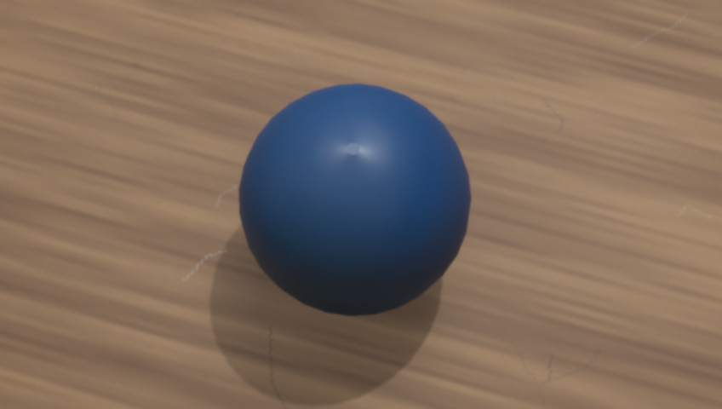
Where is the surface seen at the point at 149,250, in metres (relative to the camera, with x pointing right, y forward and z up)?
(-0.056, 0.378, -0.012)

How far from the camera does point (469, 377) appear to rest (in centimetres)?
36.3

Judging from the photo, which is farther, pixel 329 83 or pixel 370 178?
pixel 329 83

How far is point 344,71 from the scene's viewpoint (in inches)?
15.70

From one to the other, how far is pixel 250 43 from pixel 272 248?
0.088m

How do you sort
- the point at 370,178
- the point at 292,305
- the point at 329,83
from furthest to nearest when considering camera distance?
the point at 329,83, the point at 292,305, the point at 370,178

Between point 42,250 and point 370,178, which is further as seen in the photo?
point 42,250

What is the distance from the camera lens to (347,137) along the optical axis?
32.7 cm

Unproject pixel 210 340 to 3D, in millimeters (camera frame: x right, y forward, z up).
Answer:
(-38, 368, -35)

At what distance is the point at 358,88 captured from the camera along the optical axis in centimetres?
34.2

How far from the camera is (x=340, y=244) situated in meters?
0.326

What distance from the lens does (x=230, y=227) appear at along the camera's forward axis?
1.248 feet

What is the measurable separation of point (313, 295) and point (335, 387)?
0.116 ft

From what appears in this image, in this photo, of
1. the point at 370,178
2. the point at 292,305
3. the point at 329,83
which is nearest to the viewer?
the point at 370,178

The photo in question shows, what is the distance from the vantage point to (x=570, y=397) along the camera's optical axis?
1.183 ft

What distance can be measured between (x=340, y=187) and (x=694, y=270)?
0.106 m

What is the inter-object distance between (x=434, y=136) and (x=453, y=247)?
27 millimetres

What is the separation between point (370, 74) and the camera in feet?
1.307

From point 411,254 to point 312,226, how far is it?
0.024 meters

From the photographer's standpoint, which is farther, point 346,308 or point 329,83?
point 329,83

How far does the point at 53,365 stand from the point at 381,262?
0.311ft

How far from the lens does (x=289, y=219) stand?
328 millimetres

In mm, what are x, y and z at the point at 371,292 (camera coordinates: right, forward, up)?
(2, 334, -21)
